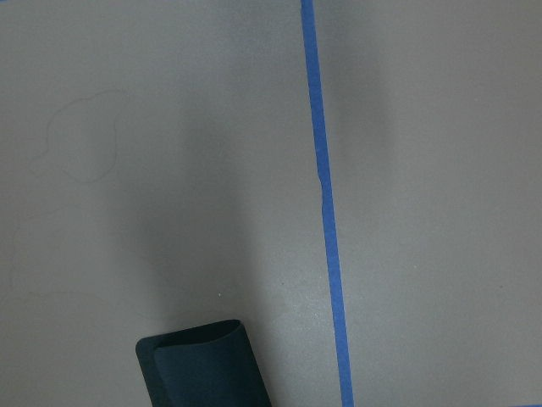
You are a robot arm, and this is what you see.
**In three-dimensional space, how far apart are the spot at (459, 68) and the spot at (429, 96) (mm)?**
30

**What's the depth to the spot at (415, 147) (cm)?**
31.1

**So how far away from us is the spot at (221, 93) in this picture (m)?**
0.316

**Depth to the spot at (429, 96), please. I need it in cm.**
30.6

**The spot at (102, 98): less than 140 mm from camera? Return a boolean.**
False

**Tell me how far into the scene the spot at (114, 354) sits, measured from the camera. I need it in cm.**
34.5

